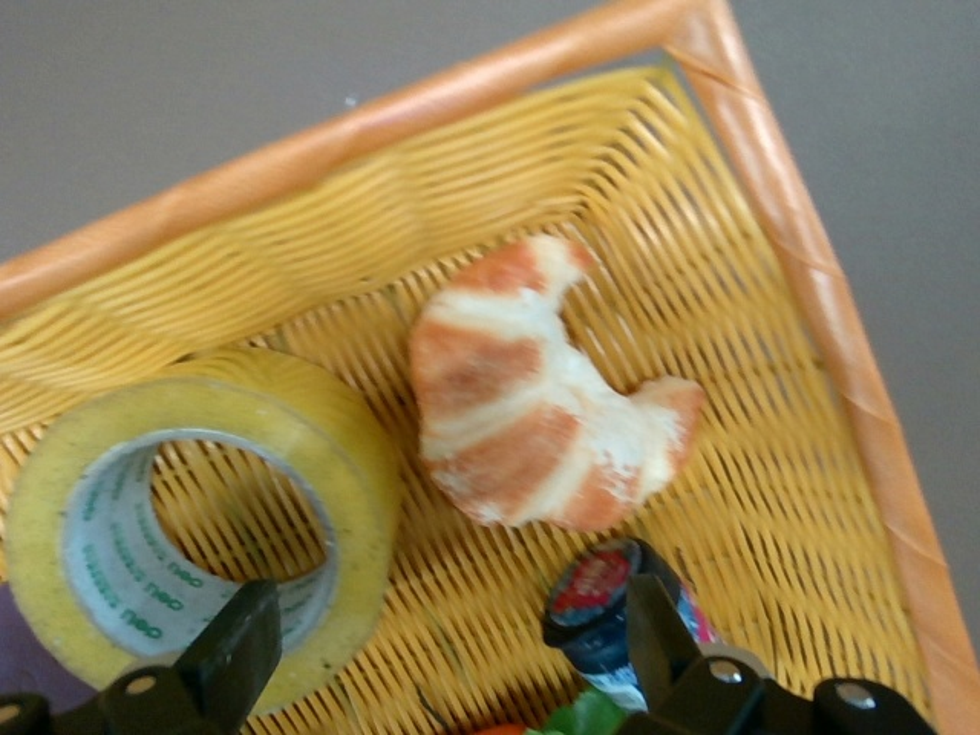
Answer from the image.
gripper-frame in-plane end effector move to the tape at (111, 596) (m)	left: 0.11, down: 0.02
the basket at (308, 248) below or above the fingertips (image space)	above
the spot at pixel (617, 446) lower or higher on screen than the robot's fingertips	higher
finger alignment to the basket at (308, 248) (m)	left: 0.04, up: 0.09
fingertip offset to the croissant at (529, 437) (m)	right: 0.02, up: 0.04, forward: 0.02
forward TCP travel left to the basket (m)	0.02
